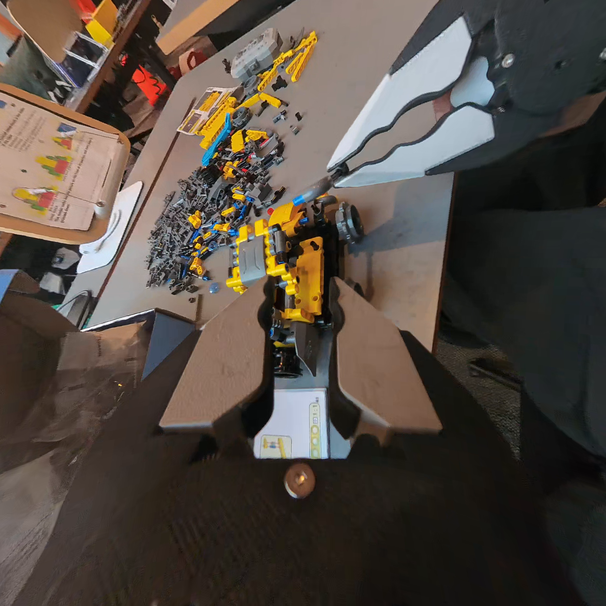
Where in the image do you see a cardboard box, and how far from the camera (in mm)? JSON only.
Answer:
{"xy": [39, 361], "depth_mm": 264}

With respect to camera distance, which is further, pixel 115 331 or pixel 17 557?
pixel 115 331

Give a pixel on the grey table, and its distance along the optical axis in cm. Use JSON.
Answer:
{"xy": [403, 229], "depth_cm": 23.4}

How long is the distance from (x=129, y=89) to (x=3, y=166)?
5184mm

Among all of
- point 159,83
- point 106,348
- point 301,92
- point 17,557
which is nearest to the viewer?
point 17,557

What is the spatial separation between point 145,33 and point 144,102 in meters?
2.221

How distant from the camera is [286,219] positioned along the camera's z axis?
9.14 inches

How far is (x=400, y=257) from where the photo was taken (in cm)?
22.6

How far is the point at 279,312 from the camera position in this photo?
0.643 ft

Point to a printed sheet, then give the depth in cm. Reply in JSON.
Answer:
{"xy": [55, 163], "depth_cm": 45.6}

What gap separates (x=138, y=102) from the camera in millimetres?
3538

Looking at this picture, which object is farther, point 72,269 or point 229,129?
point 72,269

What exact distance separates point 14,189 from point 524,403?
2.707ft

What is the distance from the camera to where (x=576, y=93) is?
136 mm

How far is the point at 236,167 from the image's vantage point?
1.328 ft

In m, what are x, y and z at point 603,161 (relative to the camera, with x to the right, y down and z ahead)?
(0.513, -0.242, 0.434)

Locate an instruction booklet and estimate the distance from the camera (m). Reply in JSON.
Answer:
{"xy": [295, 423], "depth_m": 0.218}

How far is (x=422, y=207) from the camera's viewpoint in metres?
0.232

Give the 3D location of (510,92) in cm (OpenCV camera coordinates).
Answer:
(11.7, -11.8, 14.3)

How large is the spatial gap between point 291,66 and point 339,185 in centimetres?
39.4

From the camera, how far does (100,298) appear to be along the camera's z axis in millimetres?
493
